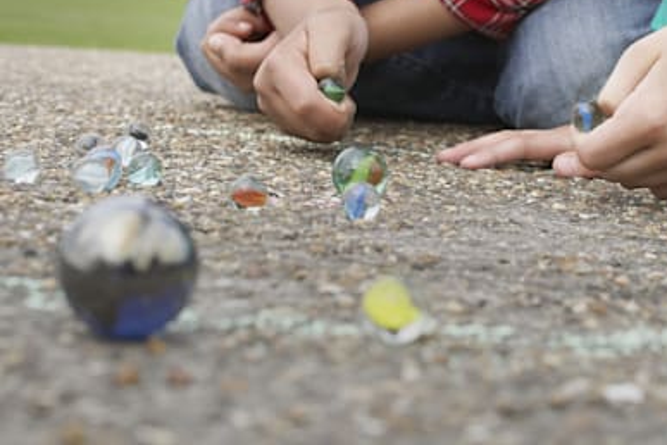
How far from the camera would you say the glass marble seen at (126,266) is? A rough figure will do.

396 millimetres

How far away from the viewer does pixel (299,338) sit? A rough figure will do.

410 millimetres

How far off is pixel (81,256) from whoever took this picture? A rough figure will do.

398 millimetres

